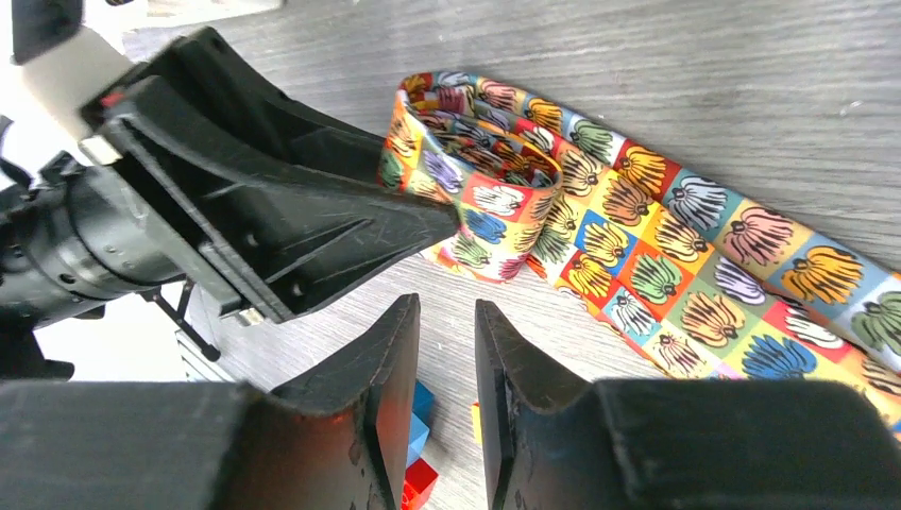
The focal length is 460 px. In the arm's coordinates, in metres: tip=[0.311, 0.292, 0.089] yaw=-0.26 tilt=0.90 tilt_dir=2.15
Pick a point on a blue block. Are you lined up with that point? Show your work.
Blue block: at (421, 430)
Going straight down, the gripper lands at: (555, 258)
Gap right in the image ≈ -0.073 m
Gap up in the image ≈ -0.123 m
Image right, in the arm's axes = (cos(yaw), sin(yaw)) = (cos(-0.26), sin(-0.26)) = (0.966, -0.257)
Image up, in the arm's axes = (-sin(yaw), cos(yaw)) = (0.257, 0.966)
Move = gap right × image right + gap up × image up = -0.073 × (0.966, -0.257) + (-0.123) × (0.257, 0.966) = (-0.102, -0.100) m
Target = tip + move = (0.311, 0.292) + (-0.102, -0.100) = (0.209, 0.192) m
Distance to move = √((-0.102)² + (-0.100)²) = 0.143 m
Lined up (within 0.02 m)? 0.143 ≥ 0.02, so no
